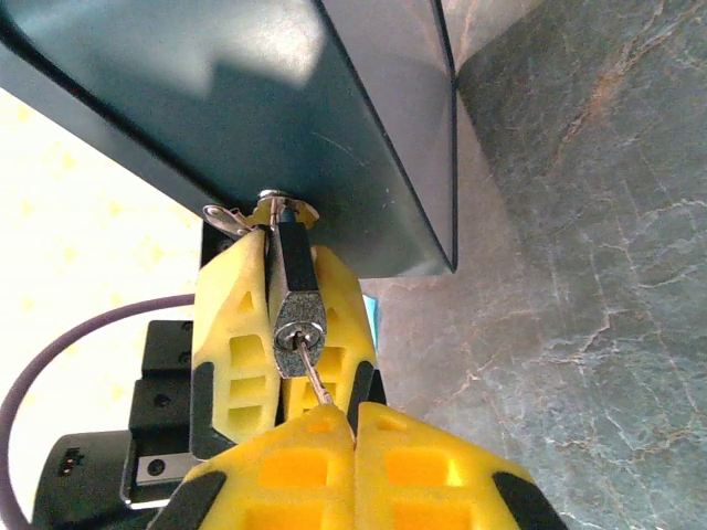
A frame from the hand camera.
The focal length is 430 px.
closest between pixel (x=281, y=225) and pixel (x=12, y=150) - Pixel (x=281, y=225).
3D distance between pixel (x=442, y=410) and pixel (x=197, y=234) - 54.3 cm.
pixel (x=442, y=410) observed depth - 26.9 cm.
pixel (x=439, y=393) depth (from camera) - 27.2 cm.
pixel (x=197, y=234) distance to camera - 69.2 cm.
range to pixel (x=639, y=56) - 12.6 cm.
